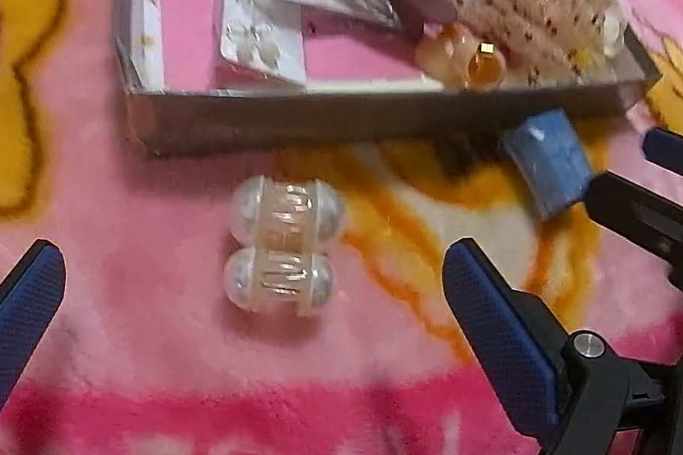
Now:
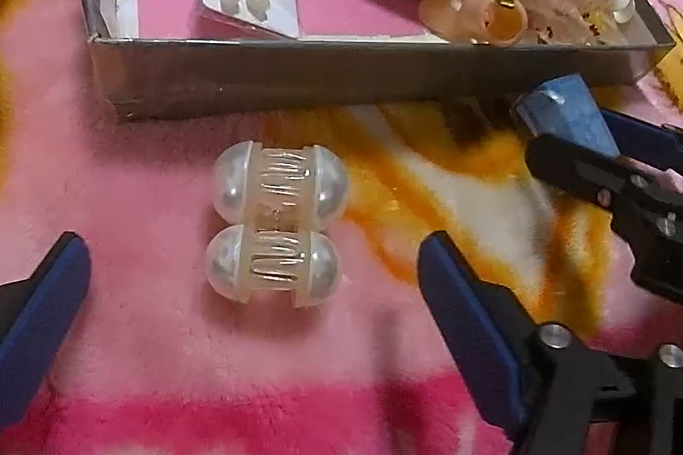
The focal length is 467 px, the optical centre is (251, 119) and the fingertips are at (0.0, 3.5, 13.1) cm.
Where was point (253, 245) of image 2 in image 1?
[263, 264]
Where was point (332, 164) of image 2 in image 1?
[331, 196]
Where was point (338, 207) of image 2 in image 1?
[335, 232]
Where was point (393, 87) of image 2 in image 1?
[390, 126]
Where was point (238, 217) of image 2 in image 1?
[251, 240]
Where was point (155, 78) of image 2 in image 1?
[181, 123]
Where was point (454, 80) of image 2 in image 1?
[446, 119]
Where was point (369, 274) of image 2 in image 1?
[366, 291]
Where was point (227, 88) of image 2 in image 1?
[243, 131]
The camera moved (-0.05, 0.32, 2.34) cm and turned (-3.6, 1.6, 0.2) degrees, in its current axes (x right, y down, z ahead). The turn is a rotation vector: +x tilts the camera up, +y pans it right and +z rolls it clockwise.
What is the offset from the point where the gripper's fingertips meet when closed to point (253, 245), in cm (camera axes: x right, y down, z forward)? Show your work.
Match in image 1: (263, 264)
Lens distortion: too large to triangulate
Estimated depth ≈ 11.0 cm
Right of the camera = (x − centre x) × depth / focal length = (253 − 251) × 11.0 / 467 = 0.0 cm
Down from the camera = (y − centre y) × depth / focal length = (245 − 119) × 11.0 / 467 = 3.0 cm
From the fingertips = (right, down, depth) − fingertips = (0.0, 3.0, 11.0) − (0.0, 3.5, 13.1) = (0.0, -0.5, -2.1) cm
Would the fingertips close on that exact spot? yes
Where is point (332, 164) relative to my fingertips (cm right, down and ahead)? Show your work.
Match in image 1: (331, 196)
Lens distortion: small
Corrected for the turn = (331, 196) rotated by (3.6, -1.6, -0.2) degrees = (317, 166)
Parallax in x = 317 − 332 = -15 px
Pixels from centre = 317 − 251 = 66 px
Depth = (focal length × move right − pixels from centre × move ahead) / parallax = (467 × (-0.05) − 66 × 2.34) / (-15) = (-23.35 − 154.44) / (-15) = -177.79 / (-15) = 11.9 cm
Right of the camera = (x − centre x) × depth / focal length = (332 − 251) × 11.9 / 467 = 2.1 cm
Down from the camera = (y − centre y) × depth / focal length = (164 − 119) × 11.9 / 467 = 1.1 cm
From the fingertips = (right, down, depth) − fingertips = (2.1, 1.1, 11.9) − (0.0, 3.5, 13.1) = (2.1, -2.4, -1.2) cm
Would the fingertips close on that exact spot? no
